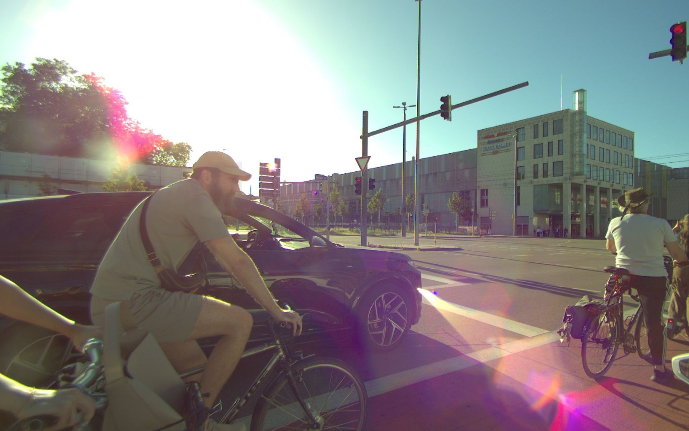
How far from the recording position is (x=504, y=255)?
14533mm

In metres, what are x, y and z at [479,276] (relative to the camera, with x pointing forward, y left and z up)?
(8.98, -3.36, -1.42)

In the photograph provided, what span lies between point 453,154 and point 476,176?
8.02 metres

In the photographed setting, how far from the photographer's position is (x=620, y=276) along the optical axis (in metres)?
3.51

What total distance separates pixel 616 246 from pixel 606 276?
1.32 feet

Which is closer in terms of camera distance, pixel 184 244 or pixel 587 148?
pixel 184 244

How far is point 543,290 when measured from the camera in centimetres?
735

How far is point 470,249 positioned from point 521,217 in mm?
55701

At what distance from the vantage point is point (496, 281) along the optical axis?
8.47m

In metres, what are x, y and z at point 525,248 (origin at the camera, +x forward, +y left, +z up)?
(18.67, -9.43, -1.54)

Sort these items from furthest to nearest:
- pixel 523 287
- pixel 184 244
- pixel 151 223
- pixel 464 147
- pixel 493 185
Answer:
pixel 464 147, pixel 493 185, pixel 523 287, pixel 184 244, pixel 151 223

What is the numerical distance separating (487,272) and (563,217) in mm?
60321

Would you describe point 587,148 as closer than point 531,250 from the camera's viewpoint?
No

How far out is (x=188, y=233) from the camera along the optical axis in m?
1.84

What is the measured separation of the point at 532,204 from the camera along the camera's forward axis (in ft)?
212

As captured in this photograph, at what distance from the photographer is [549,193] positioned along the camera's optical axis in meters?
63.4

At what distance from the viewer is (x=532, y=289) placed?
24.7 feet

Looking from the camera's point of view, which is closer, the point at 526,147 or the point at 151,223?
the point at 151,223

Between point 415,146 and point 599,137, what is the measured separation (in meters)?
65.8

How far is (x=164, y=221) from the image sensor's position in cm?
149

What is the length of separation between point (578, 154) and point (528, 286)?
208 ft

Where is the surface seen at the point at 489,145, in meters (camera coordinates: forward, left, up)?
(71.21, -28.69, 14.09)

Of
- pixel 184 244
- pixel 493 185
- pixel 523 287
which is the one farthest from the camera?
pixel 493 185
